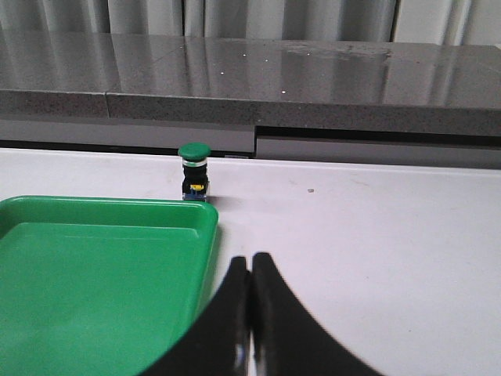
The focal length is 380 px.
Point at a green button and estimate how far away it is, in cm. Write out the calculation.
Pixel: (196, 152)
Opposite edges: (178, 152), (210, 152)
Apparent size = 210 - 178 = 32 px
Actual size ~ 3.6 cm
Distance = focal length * actual size / apparent size = 380 * 3.6 / 32 = 42.8 cm
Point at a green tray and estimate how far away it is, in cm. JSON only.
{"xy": [103, 276], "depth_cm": 37.3}
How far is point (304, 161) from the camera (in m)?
0.61
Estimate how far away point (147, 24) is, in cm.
116.0
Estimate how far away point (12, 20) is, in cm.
117.8
